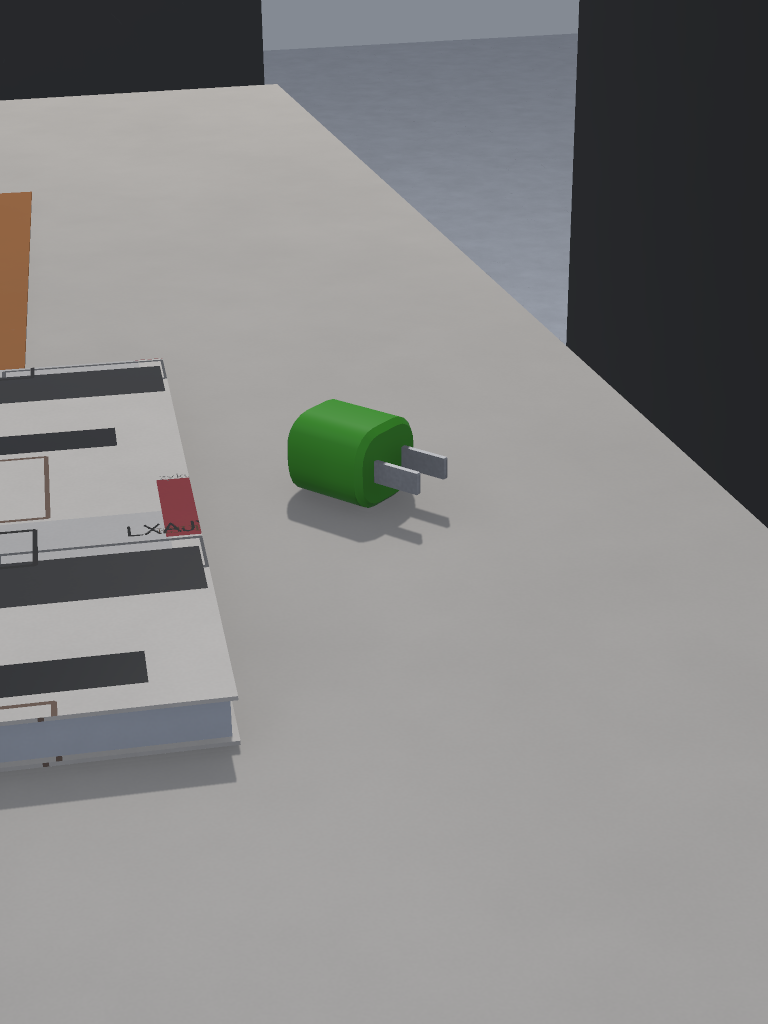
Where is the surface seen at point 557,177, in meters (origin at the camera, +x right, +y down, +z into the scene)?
(0.374, -0.721, 3.604)

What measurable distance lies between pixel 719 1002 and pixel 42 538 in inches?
8.30

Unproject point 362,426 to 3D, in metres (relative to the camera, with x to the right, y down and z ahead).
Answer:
(-0.006, -0.023, 0.457)

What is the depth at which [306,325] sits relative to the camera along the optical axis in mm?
608

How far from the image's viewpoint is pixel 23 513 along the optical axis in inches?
17.01

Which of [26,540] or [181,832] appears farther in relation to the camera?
[26,540]

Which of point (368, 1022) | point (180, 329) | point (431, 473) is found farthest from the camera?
point (180, 329)

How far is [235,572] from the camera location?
1.409 ft

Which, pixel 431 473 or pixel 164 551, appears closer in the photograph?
pixel 164 551

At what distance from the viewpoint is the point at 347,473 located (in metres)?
0.455

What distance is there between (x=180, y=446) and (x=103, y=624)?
0.341ft

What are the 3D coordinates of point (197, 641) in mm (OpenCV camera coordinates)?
(-41, 29, 370)

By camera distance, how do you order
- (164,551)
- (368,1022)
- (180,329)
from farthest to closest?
(180,329), (164,551), (368,1022)

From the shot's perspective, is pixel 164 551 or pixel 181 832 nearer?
pixel 181 832

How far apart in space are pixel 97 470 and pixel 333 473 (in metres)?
0.064

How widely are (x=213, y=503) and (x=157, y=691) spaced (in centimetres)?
12.4

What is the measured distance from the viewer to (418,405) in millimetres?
535

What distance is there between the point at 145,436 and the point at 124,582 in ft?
0.299

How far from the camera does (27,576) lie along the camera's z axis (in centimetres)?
40.0

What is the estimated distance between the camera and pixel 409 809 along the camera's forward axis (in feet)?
1.096

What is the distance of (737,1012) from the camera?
28.0cm

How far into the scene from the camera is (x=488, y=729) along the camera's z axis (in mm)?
361

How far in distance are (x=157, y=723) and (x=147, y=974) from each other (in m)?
0.070
